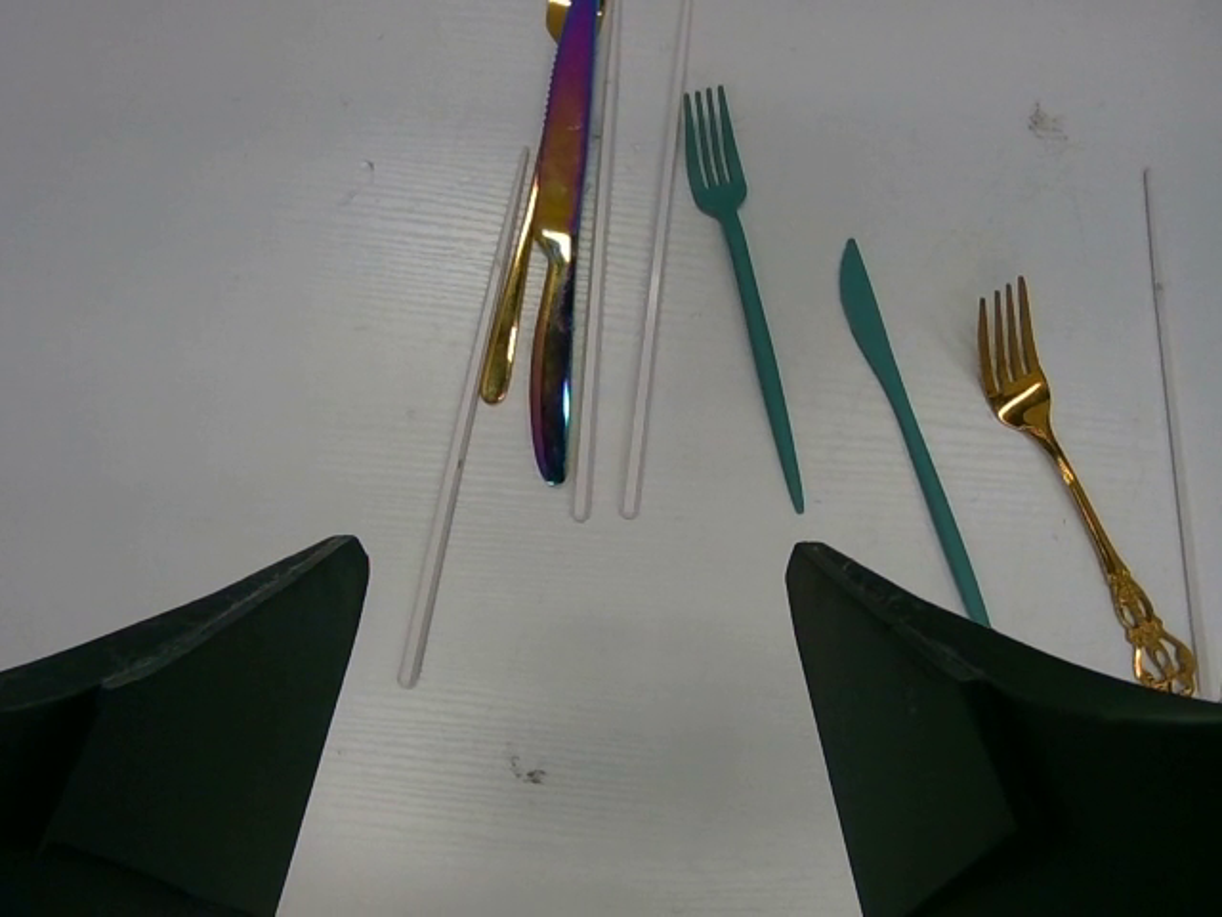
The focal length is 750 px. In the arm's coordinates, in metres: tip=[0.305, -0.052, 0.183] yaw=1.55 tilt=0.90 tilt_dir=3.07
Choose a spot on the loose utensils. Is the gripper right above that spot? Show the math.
Loose utensils: pixel (556, 287)
Going straight down, the gripper lands at: (569, 516)
Gap right in the picture ~ -0.005 m
Gap up in the picture ~ 0.094 m
Picture right, in the arm's axes = (cos(yaw), sin(yaw)) = (cos(1.55), sin(1.55)) = (0.021, 1.000)
Picture up, in the arm's axes = (-sin(yaw), cos(yaw)) = (-1.000, 0.021)
Move = gap right * picture right + gap up * picture up = -0.005 * (0.021, 1.000) + 0.094 * (-1.000, 0.021) = (-0.094, -0.003) m
Target = tip + move = (0.305, -0.052) + (-0.094, -0.003) = (0.211, -0.055) m
Distance to move = sqrt((-0.094)**2 + (-0.003)**2) = 0.094 m
Lined up (within 0.02 m)? 0.094 >= 0.02, so no
